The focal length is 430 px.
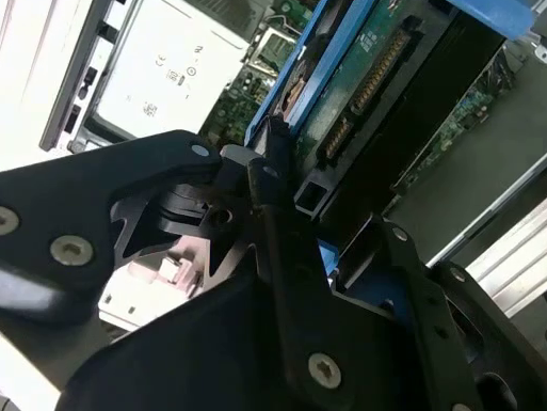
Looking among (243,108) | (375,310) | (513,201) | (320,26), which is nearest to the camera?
(375,310)

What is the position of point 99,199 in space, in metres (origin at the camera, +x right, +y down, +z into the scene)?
(-0.033, -0.001, 0.082)

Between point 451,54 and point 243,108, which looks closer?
point 451,54

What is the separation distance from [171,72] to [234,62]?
0.05 meters

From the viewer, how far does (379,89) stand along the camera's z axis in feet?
0.38

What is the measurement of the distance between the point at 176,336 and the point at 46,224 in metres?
0.03

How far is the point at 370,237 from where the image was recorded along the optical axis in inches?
4.89

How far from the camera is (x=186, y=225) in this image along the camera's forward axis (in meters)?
0.11

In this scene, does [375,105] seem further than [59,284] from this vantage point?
Yes

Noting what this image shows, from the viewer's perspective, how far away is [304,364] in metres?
0.07

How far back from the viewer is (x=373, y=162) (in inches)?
4.91

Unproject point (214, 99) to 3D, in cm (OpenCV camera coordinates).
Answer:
(-4.4, -8.0, 31.7)

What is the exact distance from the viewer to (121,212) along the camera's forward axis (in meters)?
0.09

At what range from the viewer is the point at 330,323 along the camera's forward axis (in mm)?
74

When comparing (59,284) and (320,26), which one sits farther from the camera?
(320,26)

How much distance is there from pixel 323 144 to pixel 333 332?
2.68 inches

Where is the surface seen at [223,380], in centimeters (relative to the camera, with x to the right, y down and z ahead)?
(-0.7, 2.6, 6.5)

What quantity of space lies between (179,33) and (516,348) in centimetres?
27.5

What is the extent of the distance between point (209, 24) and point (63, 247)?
0.25 meters

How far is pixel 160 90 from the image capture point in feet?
1.03

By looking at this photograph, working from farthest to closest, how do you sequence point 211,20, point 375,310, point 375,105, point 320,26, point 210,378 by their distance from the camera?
point 211,20
point 320,26
point 375,105
point 375,310
point 210,378

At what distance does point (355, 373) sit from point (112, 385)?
0.119 ft

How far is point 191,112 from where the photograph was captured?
12.76 inches
